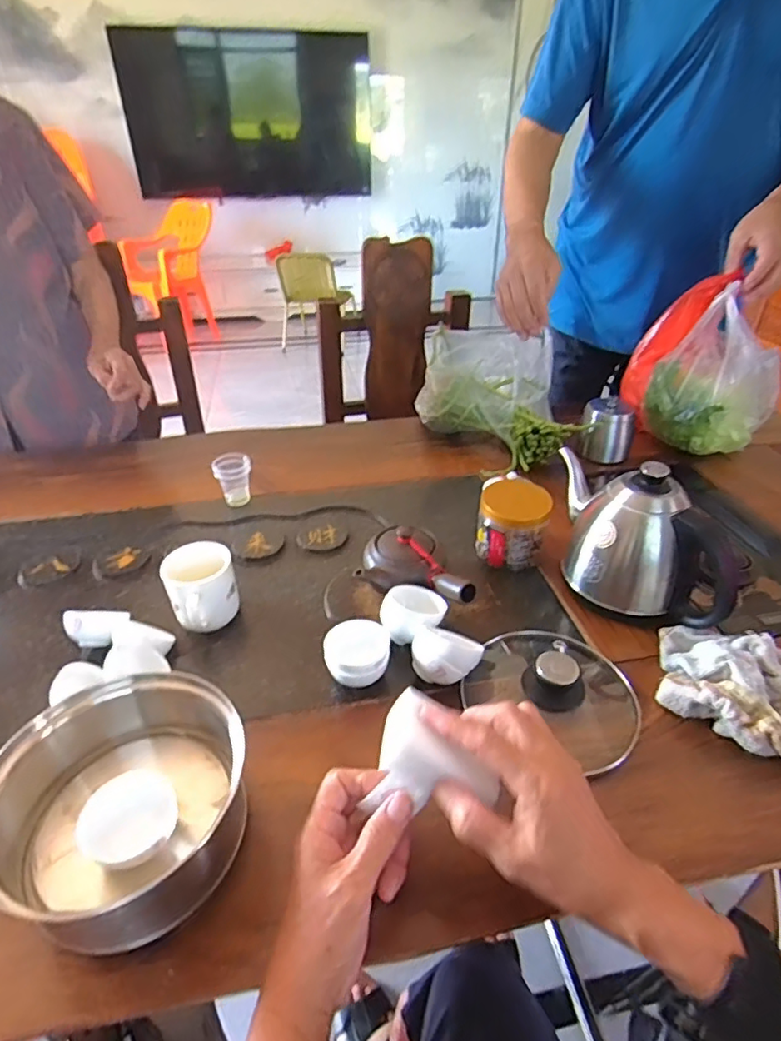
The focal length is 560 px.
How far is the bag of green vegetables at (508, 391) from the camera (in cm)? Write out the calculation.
Edge pixels: (423, 425), (579, 425)
Actual span ≈ 26.3 cm
Span in pixels = 579 − 423 = 156 px
Distance = focal length × actual span / span in pixels = 560 × 26.3 / 156 = 94.4 cm
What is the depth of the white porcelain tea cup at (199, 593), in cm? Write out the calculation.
Edge pixels: (201, 541), (201, 634)
Actual span ≈ 10.1 cm
Span in pixels = 634 − 541 = 93 px
Distance = focal length × actual span / span in pixels = 560 × 10.1 / 93 = 60.8 cm
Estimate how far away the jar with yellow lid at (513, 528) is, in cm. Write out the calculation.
Edge pixels: (513, 473), (513, 571)
Actual span ≈ 12.4 cm
Span in pixels = 571 − 473 = 98 px
Distance = focal length × actual span / span in pixels = 560 × 12.4 / 98 = 70.9 cm
